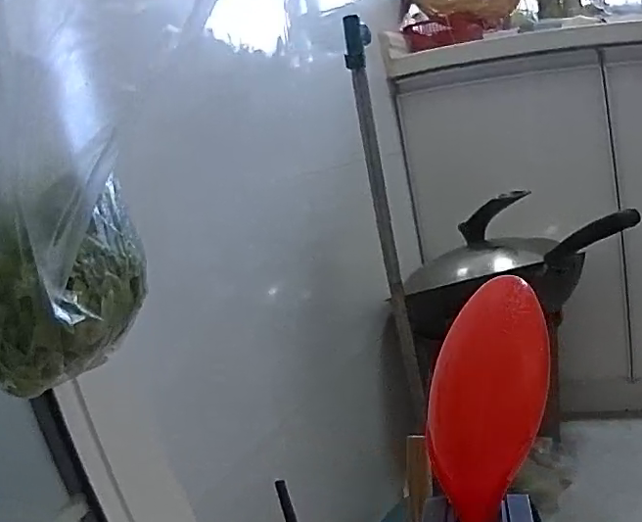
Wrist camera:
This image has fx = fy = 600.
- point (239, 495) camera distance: 0.652 m
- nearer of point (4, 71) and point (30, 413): point (4, 71)
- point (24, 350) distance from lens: 0.228 m
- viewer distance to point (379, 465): 0.948 m
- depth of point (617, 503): 0.832 m
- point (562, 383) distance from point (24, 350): 1.095 m
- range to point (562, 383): 1.117 m
